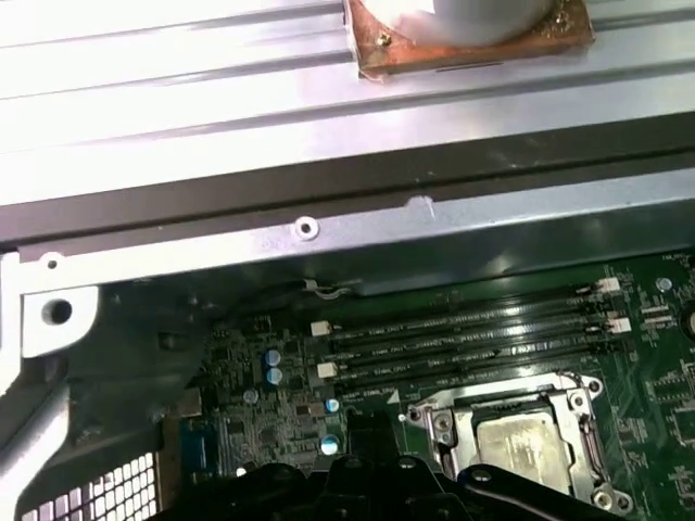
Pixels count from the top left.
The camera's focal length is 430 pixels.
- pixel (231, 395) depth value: 8.7 inches
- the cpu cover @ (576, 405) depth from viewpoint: 8.4 inches
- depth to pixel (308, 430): 8.6 inches
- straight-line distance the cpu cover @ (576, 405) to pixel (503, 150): 7.0 inches
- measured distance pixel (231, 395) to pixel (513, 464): 5.6 inches
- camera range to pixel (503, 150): 3.4 inches
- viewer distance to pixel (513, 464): 8.1 inches
